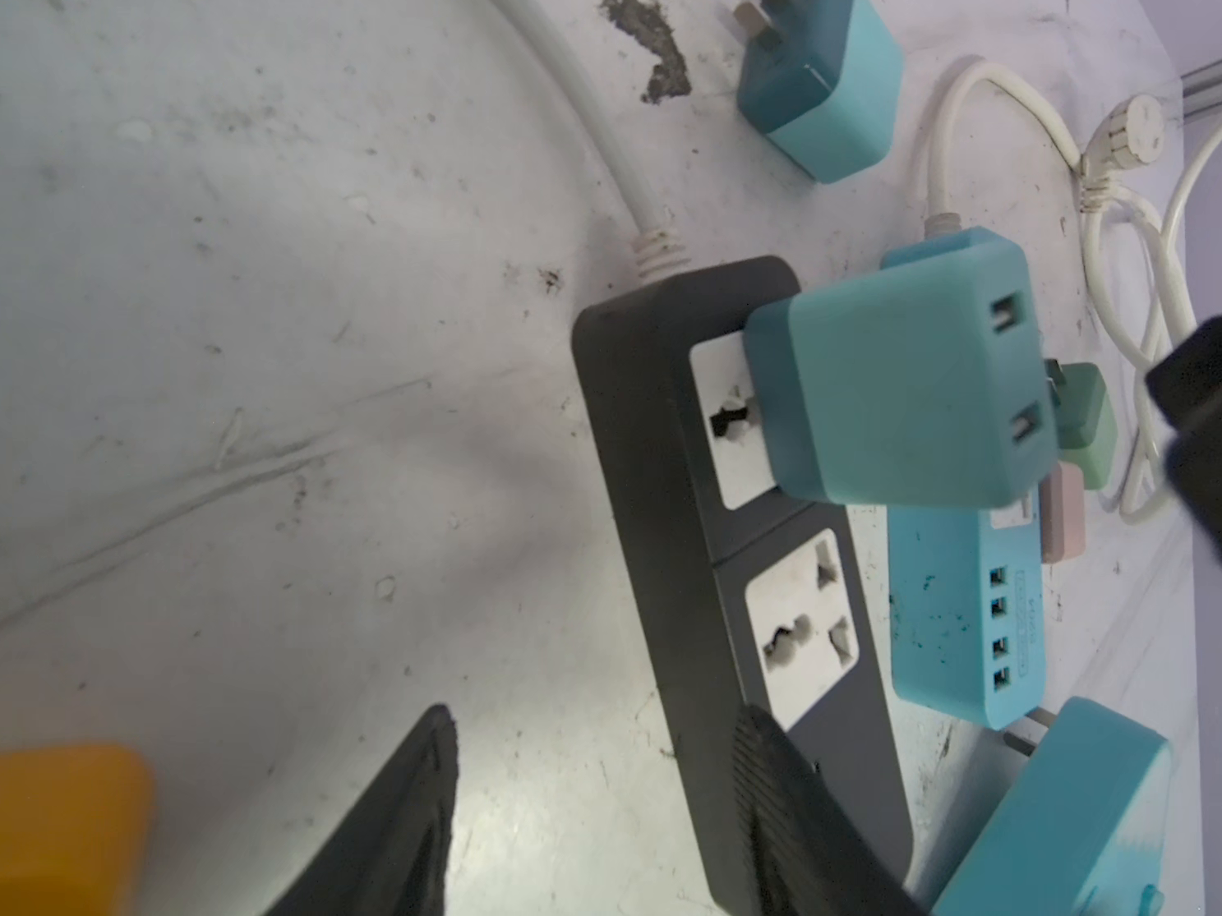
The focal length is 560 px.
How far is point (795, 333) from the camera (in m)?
0.108
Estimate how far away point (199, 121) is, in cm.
9.5
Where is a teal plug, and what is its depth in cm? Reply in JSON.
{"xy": [823, 59], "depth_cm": 15.2}
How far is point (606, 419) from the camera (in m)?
0.129
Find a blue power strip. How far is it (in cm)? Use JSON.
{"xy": [965, 556], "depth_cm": 18.3}
